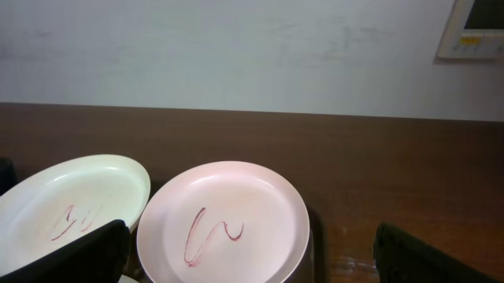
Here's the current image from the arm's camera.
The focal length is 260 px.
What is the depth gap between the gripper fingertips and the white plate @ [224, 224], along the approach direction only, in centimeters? ~15.4 cm.
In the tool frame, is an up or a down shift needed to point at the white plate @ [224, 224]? Down.
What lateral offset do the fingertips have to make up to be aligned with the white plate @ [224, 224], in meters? Left by 0.029 m.
